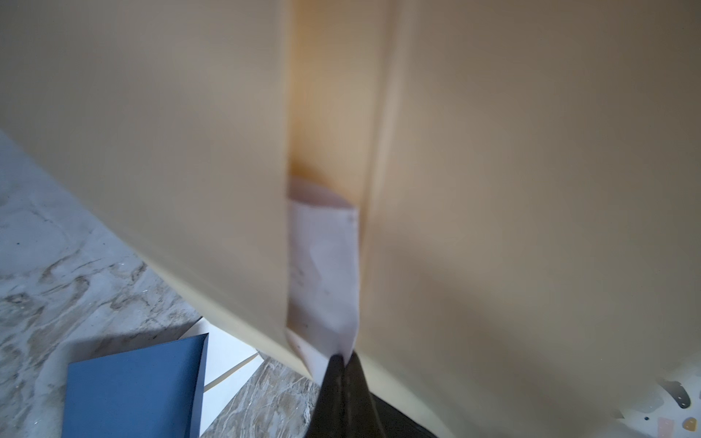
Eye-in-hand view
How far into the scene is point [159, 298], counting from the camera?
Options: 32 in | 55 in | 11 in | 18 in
11 in
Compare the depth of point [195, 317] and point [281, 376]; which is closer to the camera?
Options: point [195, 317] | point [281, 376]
point [195, 317]
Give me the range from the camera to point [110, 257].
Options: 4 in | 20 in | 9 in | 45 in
9 in
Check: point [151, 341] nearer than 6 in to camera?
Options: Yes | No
No
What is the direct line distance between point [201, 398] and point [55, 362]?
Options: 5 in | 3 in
5 in
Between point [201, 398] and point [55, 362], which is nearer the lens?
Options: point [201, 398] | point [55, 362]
point [55, 362]
